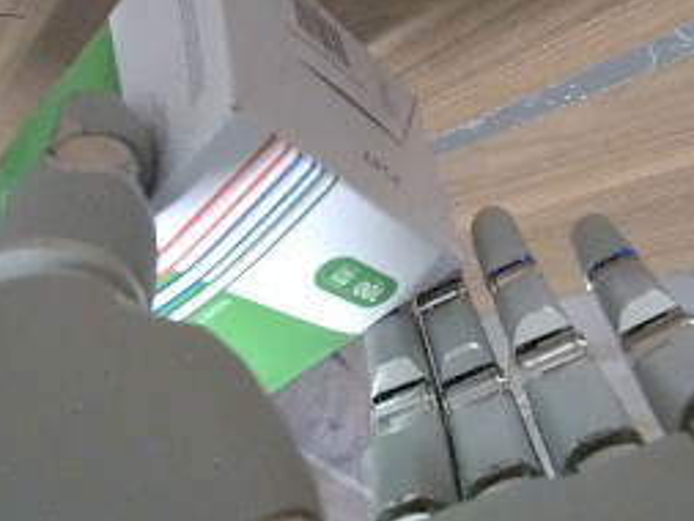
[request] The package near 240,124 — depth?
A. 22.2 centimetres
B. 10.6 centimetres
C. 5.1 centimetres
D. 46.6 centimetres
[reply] B
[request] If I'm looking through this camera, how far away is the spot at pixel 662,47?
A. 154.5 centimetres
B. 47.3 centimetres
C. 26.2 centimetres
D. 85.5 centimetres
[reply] C
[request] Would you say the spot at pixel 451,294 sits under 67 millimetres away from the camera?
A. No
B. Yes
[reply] A
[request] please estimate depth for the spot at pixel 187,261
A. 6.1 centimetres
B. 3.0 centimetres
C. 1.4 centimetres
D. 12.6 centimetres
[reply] D
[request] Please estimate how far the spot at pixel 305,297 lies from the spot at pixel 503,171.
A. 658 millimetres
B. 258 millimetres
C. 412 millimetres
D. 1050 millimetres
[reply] B
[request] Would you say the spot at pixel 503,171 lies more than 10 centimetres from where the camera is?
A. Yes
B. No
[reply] A
